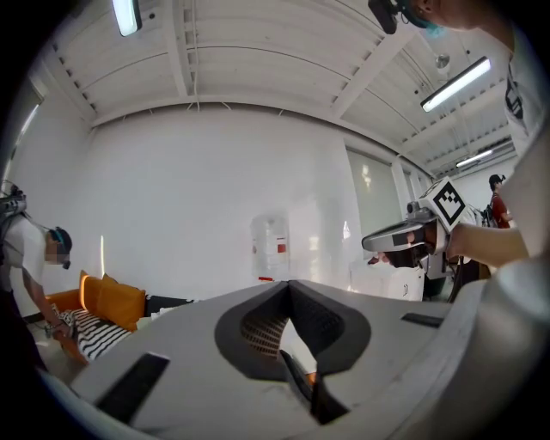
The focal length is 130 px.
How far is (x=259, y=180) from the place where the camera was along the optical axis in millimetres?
1170

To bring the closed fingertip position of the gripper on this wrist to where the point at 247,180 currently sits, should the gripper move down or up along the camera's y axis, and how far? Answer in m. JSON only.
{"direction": "up", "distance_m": 0.393}

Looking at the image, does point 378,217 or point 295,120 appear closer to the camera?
point 295,120

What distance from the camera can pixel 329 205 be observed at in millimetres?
1329

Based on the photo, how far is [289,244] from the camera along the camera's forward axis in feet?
3.716

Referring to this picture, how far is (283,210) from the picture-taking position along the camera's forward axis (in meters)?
1.177

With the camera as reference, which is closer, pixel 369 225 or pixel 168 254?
pixel 168 254

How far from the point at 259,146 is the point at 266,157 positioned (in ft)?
0.518

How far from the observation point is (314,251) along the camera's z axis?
46.75 inches

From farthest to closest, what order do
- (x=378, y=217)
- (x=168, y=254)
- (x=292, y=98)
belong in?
(x=378, y=217)
(x=292, y=98)
(x=168, y=254)

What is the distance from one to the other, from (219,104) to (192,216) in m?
1.412

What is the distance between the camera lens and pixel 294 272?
1.098 meters

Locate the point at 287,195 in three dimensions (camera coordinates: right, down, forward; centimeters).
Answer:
(5.3, -21.3, 121.7)

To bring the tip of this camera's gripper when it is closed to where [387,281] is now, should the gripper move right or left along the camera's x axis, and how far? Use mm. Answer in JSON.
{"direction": "right", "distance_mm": 942}

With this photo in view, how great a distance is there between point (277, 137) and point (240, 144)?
0.420 metres

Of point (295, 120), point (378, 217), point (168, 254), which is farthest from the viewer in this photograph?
point (378, 217)

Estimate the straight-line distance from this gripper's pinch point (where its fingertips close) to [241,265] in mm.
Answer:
1004

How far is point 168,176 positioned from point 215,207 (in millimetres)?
570

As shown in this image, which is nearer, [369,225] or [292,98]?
[292,98]

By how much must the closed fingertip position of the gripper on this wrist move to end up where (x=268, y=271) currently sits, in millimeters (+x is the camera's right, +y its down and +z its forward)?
(-95, 301, 697)

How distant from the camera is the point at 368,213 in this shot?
62.39 inches

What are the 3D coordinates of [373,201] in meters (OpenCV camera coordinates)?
(1.345, -0.241, 1.674)

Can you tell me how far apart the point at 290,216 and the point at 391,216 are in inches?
72.48

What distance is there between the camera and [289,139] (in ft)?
4.431

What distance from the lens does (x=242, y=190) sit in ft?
3.652

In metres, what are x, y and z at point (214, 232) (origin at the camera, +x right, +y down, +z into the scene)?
(-0.554, 0.120, 0.988)

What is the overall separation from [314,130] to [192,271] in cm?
206.9
